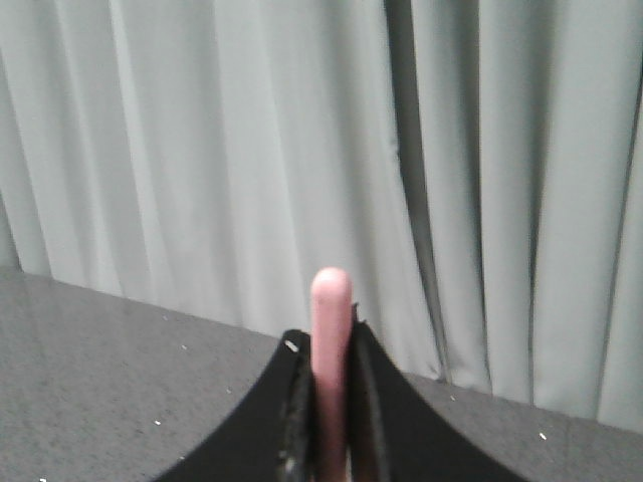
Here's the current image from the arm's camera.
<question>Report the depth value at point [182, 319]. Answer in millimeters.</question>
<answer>848</answer>
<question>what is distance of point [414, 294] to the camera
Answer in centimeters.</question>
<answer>63.4</answer>
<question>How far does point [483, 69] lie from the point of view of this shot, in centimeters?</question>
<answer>51.6</answer>
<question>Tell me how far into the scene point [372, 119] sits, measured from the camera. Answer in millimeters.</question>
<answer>604</answer>
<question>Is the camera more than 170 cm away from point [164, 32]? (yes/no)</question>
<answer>No</answer>
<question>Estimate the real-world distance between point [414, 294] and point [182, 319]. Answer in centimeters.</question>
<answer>42.1</answer>
